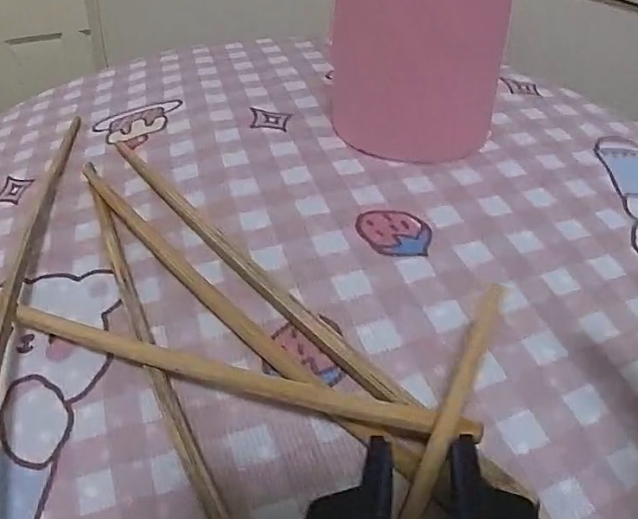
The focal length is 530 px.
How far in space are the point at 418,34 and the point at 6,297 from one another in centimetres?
18.9

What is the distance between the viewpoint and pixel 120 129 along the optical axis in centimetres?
28.5

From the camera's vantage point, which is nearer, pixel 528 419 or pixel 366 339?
pixel 528 419

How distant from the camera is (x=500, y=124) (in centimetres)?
27.0

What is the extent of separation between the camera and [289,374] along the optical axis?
0.509ft

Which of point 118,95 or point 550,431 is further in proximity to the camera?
point 118,95

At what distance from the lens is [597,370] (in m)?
0.150

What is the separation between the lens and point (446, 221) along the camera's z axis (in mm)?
208

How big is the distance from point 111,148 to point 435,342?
20.2cm

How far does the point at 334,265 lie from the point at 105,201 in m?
0.113

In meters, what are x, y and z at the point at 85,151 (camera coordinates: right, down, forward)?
(-0.129, -0.060, 0.269)

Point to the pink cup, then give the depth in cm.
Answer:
(423, 45), 20.4 cm

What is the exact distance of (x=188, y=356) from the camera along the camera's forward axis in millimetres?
157

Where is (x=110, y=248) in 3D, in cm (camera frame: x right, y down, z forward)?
(-8.3, -0.6, 20.0)

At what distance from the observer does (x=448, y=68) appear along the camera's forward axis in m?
0.212

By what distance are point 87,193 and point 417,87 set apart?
0.157 meters

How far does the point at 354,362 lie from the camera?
0.156 meters

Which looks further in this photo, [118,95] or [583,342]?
[118,95]
